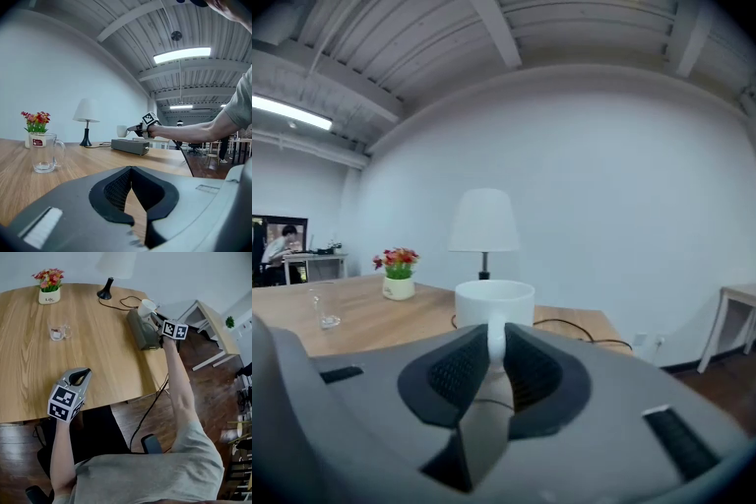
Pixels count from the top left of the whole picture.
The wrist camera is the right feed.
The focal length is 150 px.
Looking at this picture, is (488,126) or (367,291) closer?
(367,291)

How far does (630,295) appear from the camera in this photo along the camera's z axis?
48.2cm

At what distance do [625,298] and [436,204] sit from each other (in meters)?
1.085

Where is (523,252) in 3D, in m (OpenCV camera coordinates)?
(0.084, 0.002, 0.640)

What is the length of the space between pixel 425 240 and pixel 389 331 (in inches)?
26.93

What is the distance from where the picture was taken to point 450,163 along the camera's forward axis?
2.708 ft

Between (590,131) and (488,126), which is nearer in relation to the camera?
(590,131)

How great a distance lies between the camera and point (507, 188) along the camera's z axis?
2.223 ft

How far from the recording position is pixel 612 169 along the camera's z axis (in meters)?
0.513

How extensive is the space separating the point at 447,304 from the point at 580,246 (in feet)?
1.801

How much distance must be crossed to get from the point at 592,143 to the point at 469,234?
0.704m

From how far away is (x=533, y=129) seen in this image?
0.639m

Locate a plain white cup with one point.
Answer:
(493, 299)

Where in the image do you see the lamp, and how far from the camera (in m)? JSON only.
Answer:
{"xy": [484, 224], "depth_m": 0.345}

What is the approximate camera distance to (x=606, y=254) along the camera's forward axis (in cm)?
52.3

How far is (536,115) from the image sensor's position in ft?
2.075

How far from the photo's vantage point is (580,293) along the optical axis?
55.2 centimetres

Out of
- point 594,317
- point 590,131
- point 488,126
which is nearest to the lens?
point 594,317

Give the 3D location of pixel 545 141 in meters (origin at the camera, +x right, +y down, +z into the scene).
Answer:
(0.210, -0.541, 0.616)
